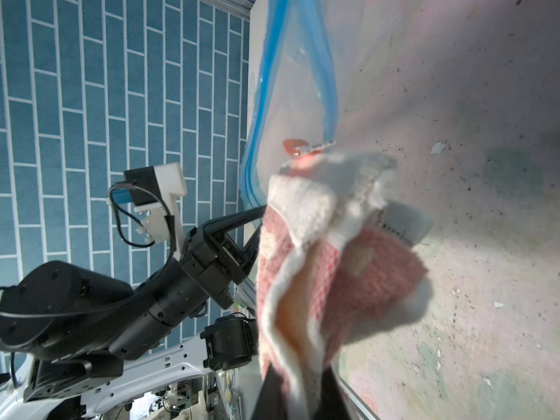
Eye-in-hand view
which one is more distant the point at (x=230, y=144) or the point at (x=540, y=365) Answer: The point at (x=230, y=144)
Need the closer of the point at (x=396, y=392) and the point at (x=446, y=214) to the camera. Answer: The point at (x=446, y=214)
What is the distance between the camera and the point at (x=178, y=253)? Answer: 23cm
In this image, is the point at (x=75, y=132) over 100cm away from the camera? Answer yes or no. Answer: No
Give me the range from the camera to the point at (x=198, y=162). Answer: 70cm
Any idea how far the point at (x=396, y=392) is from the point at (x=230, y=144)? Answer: 68cm
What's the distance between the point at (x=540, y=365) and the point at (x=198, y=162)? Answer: 73cm
